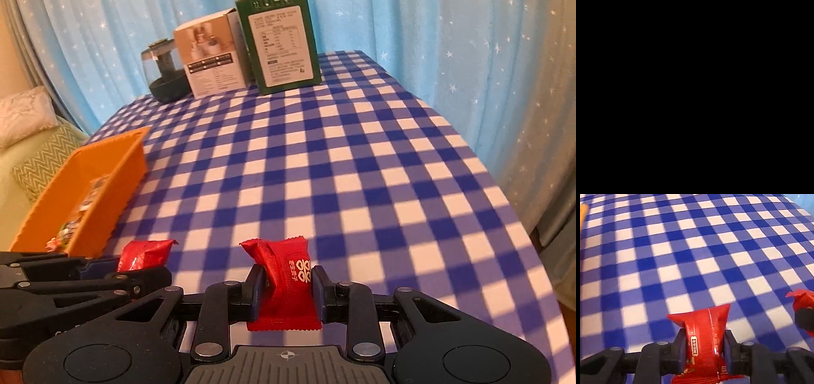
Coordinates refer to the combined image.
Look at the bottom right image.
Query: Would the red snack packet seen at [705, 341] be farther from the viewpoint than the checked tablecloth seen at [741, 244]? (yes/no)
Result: no
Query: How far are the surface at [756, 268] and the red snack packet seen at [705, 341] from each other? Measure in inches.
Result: 7.8 inches
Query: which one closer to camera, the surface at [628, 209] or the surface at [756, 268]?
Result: the surface at [756, 268]
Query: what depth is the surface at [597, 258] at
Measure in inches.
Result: 11.9 inches
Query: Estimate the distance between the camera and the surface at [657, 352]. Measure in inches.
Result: 3.6 inches
